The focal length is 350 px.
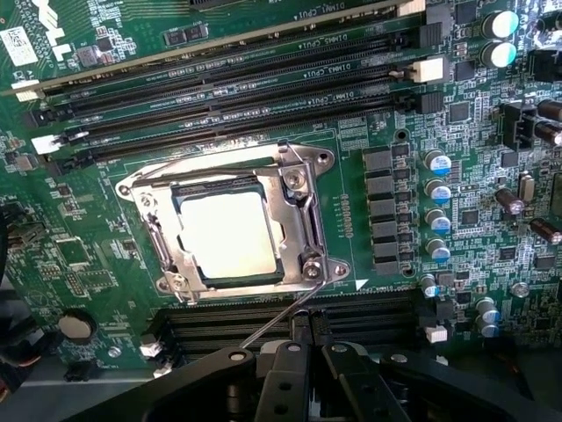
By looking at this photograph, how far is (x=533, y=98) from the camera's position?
0.410 feet

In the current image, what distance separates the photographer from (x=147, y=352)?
18.4 cm

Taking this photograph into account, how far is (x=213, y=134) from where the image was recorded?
14.3 cm

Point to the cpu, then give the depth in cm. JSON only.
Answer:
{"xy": [227, 236], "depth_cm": 15.8}

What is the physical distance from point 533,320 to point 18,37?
10.34 inches

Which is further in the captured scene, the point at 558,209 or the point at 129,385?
the point at 129,385

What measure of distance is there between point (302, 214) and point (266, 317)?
0.068m

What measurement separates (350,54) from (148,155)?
0.308 ft

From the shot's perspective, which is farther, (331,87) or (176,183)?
(176,183)

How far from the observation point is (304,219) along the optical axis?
0.151 m

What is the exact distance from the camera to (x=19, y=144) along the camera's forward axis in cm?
15.9

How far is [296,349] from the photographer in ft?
0.350

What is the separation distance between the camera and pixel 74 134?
14.3 cm

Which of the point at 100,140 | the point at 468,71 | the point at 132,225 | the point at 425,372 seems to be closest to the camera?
the point at 425,372

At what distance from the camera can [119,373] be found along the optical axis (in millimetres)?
220

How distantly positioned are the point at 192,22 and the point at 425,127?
97 mm

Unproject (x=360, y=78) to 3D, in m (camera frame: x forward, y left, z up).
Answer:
(0.127, -0.030, 0.050)

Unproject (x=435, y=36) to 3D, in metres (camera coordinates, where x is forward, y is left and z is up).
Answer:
(0.104, -0.047, 0.054)
